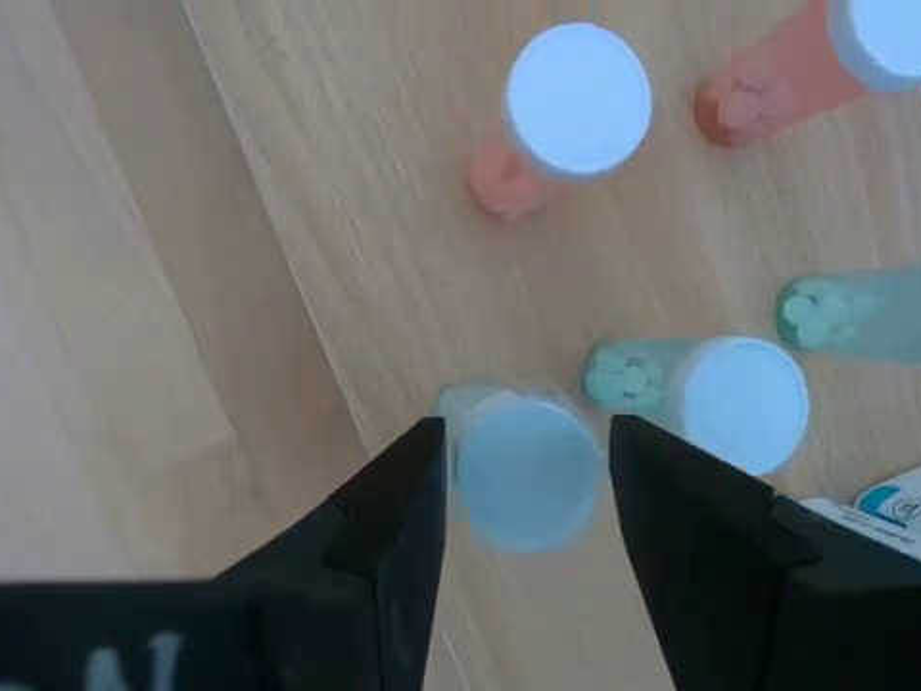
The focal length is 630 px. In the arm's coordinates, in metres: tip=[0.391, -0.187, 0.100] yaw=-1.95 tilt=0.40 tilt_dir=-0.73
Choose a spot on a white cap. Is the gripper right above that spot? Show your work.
White cap: at (578, 98)
Spot straight below the gripper: (524, 449)
Offset right in the picture ≈ 0.009 m
Offset up in the picture ≈ 0.062 m
Picture right, in the arm's axes = (cos(yaw), sin(yaw)) = (cos(-1.95), sin(-1.95)) = (-0.370, -0.929)
Picture up, in the arm's axes = (-sin(yaw), cos(yaw)) = (0.929, -0.370)
Move = offset right * picture right + offset up * picture up = 0.009 * (-0.370, -0.929) + 0.062 * (0.929, -0.370) = (0.054, -0.031) m
Goal = tip + move = (0.391, -0.187) + (0.054, -0.031) = (0.445, -0.218) m
Length of the move = sqrt(0.054^2 + (-0.031)^2) = 0.062 m
Lined up (within 0.02 m)? 0.062 >= 0.02, so no
